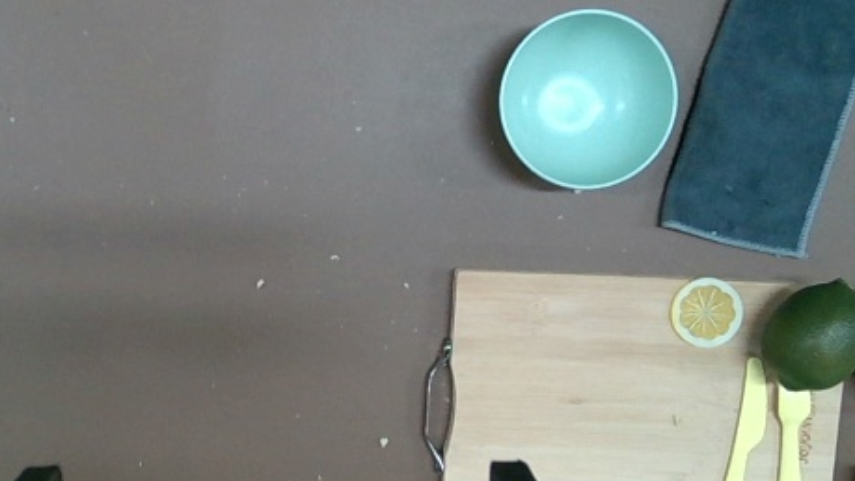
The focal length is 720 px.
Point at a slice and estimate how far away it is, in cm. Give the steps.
Pixel: (705, 310)
Edges: (671, 313), (742, 313)
Size in pixels = 742 − 671 = 71 px
Actual size ≈ 5.9 cm
Depth = focal length × actual size ÷ size in pixels = 720 × 5.9 ÷ 71 = 59.8 cm
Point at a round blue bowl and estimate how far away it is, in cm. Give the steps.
Pixel: (589, 86)
Edges: (500, 99), (677, 99)
Size in pixels = 677 − 500 = 177 px
Actual size ≈ 13.2 cm
Depth = focal length × actual size ÷ size in pixels = 720 × 13.2 ÷ 177 = 53.7 cm
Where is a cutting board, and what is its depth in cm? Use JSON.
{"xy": [576, 381], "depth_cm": 59.9}
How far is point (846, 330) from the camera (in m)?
0.53
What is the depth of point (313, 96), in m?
0.59
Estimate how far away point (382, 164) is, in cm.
59.7
